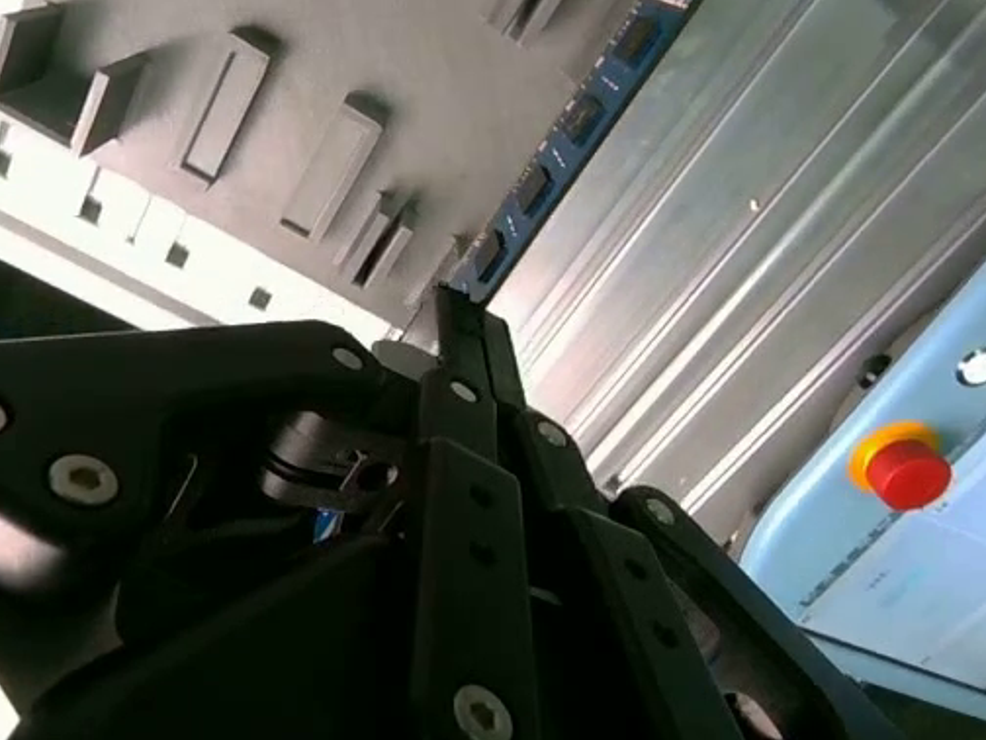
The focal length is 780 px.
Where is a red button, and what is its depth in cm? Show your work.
Location: (908, 472)
Opposite edges: (883, 449), (934, 500)
Size in pixels = √((934 - 883)² + (500 - 449)²) = 72 px
Actual size ≈ 2.9 cm
Distance = focal length × actual size / size in pixels = 780 × 2.9 / 72 = 31.4 cm
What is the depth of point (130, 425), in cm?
8.3
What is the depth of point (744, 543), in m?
0.369
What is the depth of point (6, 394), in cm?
7.9
